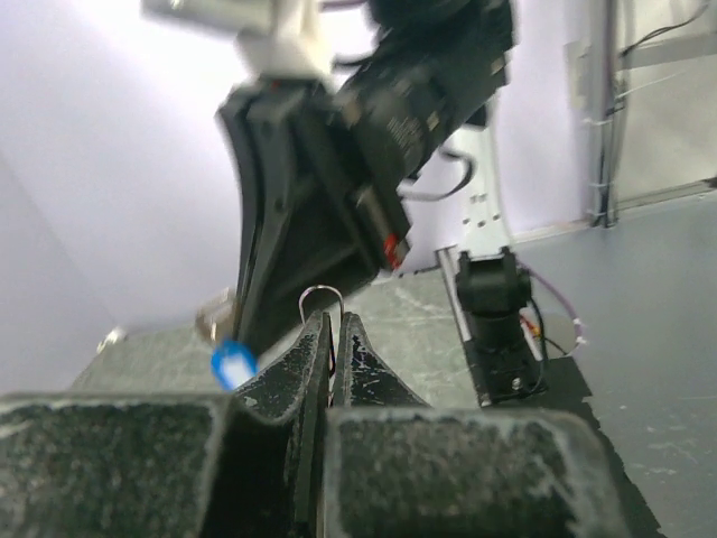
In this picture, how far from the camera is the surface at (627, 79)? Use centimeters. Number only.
68.7
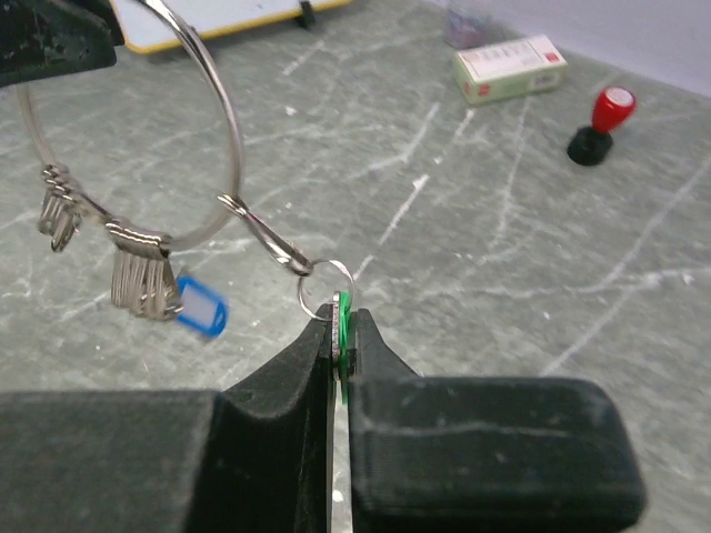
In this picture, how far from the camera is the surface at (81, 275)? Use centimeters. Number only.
40.1
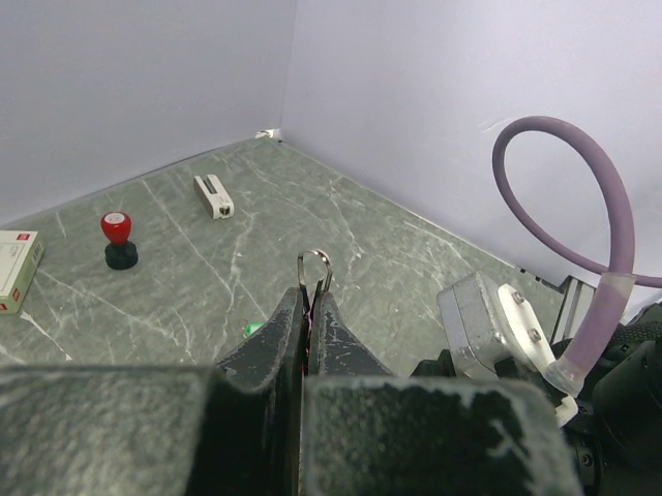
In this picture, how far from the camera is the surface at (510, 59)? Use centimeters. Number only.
64.8
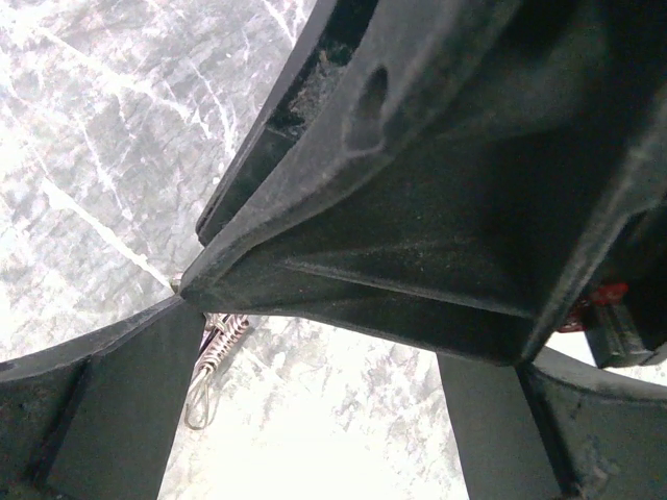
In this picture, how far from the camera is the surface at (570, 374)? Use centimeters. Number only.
8.0
